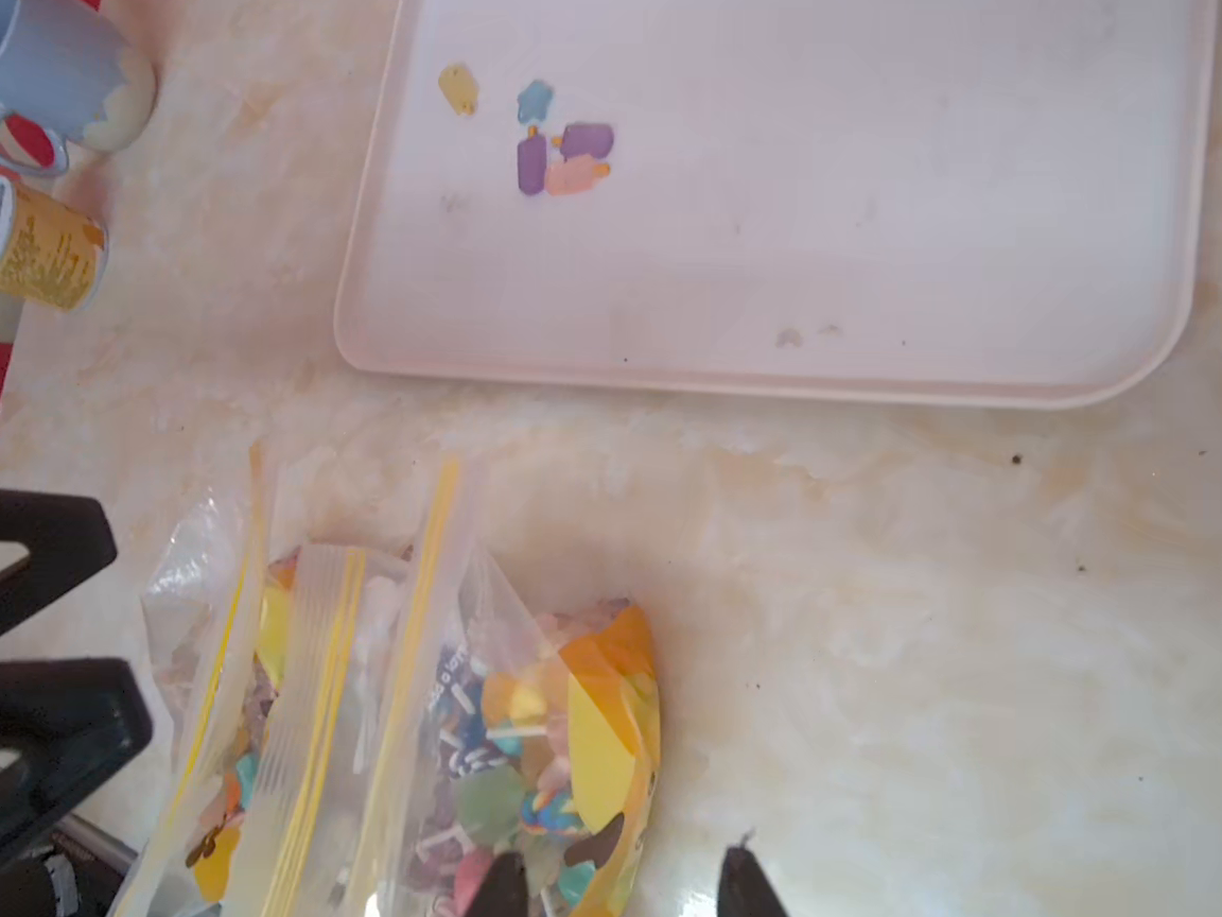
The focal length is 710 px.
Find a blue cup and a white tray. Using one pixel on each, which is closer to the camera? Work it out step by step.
Blue cup: pixel (47, 56), depth ~ 48.8 cm
White tray: pixel (895, 70), depth ~ 28.4 cm
Compare the depths: 28.4 < 48.8
Closer: white tray
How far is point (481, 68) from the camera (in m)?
0.39
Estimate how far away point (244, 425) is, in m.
0.44
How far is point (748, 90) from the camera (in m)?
0.31
